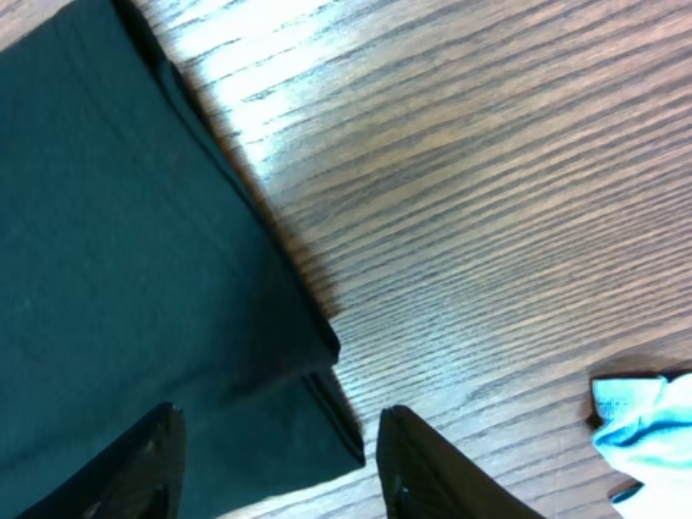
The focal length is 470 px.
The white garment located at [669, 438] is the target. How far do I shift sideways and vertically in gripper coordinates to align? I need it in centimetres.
right by 14.4 centimetres and down by 6.1 centimetres
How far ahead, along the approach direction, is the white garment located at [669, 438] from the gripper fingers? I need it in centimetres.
5.8 centimetres
